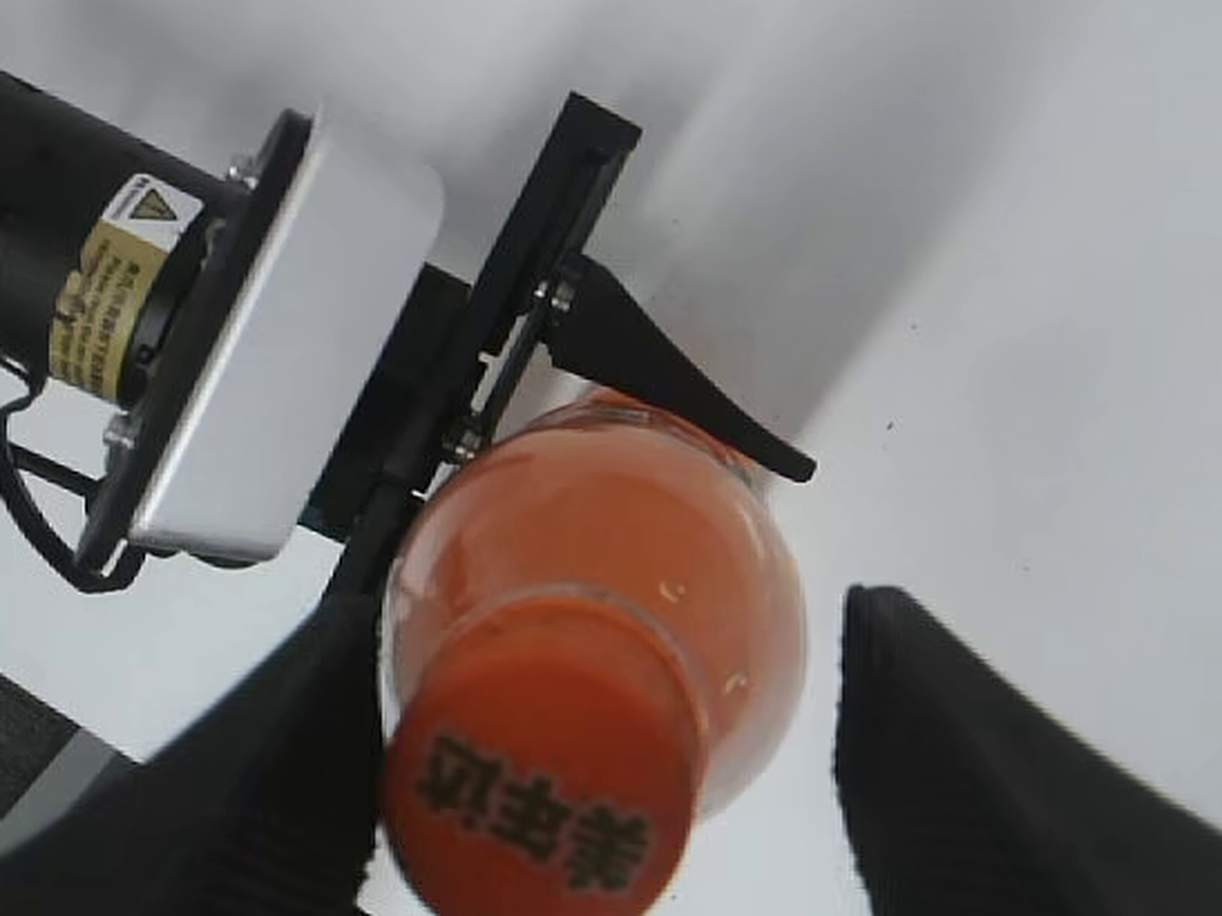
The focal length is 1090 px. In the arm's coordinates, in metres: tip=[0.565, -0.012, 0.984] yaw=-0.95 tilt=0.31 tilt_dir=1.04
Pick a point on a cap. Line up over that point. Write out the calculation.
Cap: at (541, 803)
Spot straight below the gripper: (613, 678)
Offset right in the image ≈ -0.005 m
Offset up in the image ≈ -0.005 m
Image right, in the arm's axes = (cos(yaw), sin(yaw)) = (cos(-0.95), sin(-0.95)) = (0.582, -0.813)
Image up, in the arm's axes = (-sin(yaw), cos(yaw)) = (0.813, 0.582)
Move = offset right * image right + offset up * image up = -0.005 * (0.582, -0.813) + (-0.005) * (0.813, 0.582) = (-0.007, 0.001) m
Target = tip + move = (0.565, -0.012) + (-0.007, 0.001) = (0.558, -0.011) m
Length of the move = sqrt((-0.007)^2 + 0.001^2) = 0.007 m
Lined up before moving (within 0.02 m)? 0.007 < 0.02, so yes
